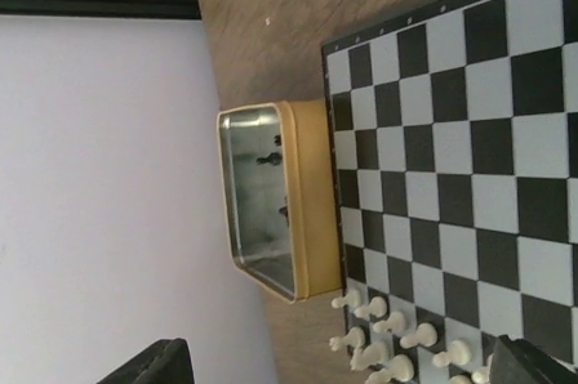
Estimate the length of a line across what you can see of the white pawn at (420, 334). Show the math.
Actual size ~ 2.4 cm
Edges: (402, 337), (436, 333)
Size in pixels = sqrt((436 - 402)**2 + (337 - 333)**2) = 34 px
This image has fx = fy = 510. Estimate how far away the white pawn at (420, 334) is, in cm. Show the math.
Depth = focal length * actual size / size in pixels = 510 * 2.4 / 34 = 36.0 cm
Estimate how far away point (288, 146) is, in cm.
42.6
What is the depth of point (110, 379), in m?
0.075
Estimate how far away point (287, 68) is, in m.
0.529
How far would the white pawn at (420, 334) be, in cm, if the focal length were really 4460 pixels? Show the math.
Depth = focal length * actual size / size in pixels = 4460 * 2.4 / 34 = 314.8 cm
